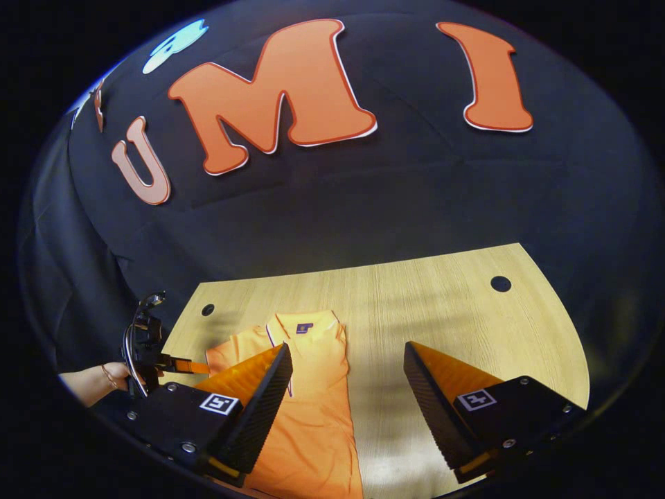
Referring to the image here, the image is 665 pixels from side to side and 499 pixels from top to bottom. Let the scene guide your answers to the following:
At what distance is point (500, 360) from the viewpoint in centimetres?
27.1

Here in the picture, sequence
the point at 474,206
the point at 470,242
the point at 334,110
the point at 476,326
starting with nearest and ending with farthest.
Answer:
1. the point at 334,110
2. the point at 476,326
3. the point at 474,206
4. the point at 470,242

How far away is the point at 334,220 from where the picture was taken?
499mm

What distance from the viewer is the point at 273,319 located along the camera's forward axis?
1.707 feet

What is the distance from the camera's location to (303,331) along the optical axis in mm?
480

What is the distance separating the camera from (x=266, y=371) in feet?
0.34

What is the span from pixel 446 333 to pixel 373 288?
22.2 centimetres

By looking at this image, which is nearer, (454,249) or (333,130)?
(333,130)

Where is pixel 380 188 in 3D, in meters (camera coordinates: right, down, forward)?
(0.094, -0.138, 0.417)

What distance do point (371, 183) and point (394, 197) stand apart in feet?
0.19

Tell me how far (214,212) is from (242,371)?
1.681 ft

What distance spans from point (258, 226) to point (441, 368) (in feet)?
1.72

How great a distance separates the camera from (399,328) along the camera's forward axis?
417 mm

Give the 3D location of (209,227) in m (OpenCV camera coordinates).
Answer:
(-0.342, -0.070, 0.549)

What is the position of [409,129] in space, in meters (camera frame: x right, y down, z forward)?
(0.127, -0.231, 0.310)

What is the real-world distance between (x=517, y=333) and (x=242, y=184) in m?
0.68

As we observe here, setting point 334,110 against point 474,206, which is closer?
point 334,110

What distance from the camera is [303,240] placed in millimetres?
559

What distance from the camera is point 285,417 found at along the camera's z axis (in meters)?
0.29

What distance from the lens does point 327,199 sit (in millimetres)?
454

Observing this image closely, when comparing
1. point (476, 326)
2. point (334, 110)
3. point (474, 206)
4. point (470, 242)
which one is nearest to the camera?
point (334, 110)

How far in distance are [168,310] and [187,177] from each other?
0.74 m

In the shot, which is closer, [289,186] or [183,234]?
[289,186]
